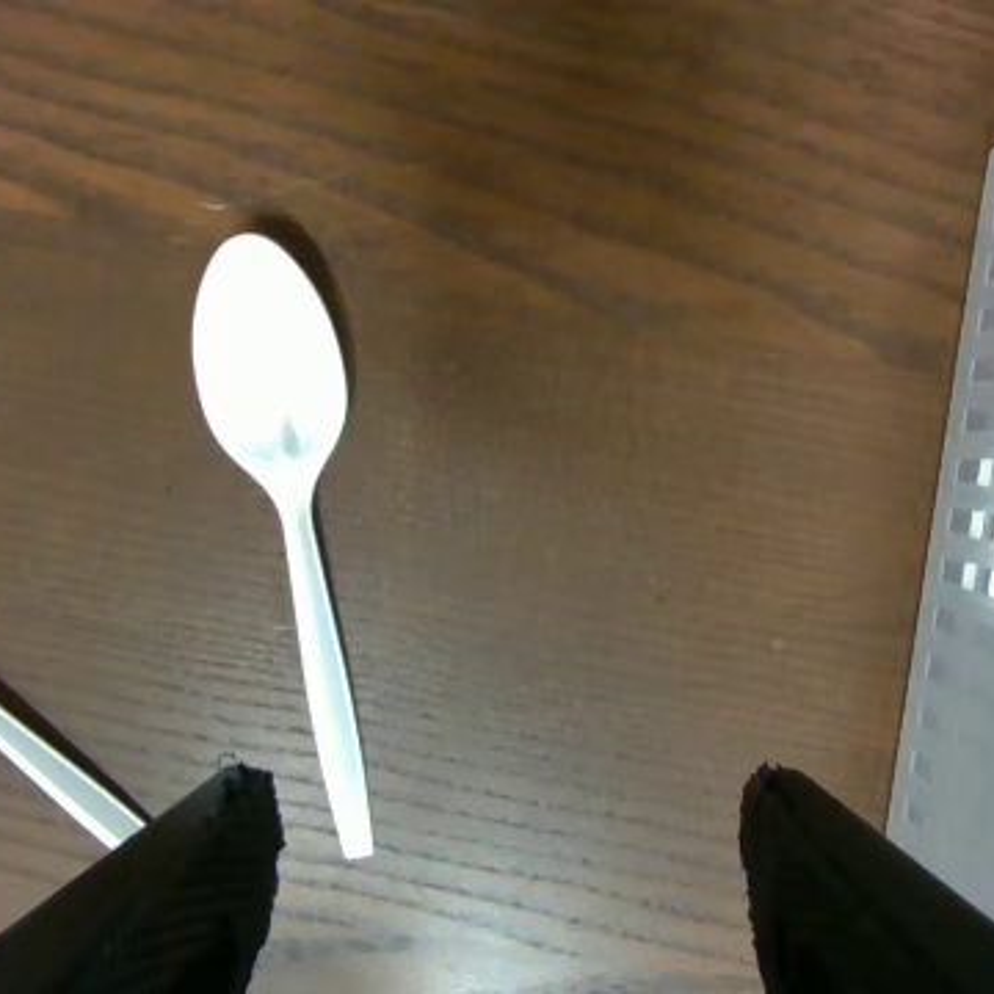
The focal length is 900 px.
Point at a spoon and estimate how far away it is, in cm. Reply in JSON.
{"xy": [269, 374], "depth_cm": 23.2}
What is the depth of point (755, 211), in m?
0.244
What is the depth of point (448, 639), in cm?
24.7
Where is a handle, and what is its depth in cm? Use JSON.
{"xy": [313, 611], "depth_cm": 24.4}
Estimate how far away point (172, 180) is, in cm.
23.3
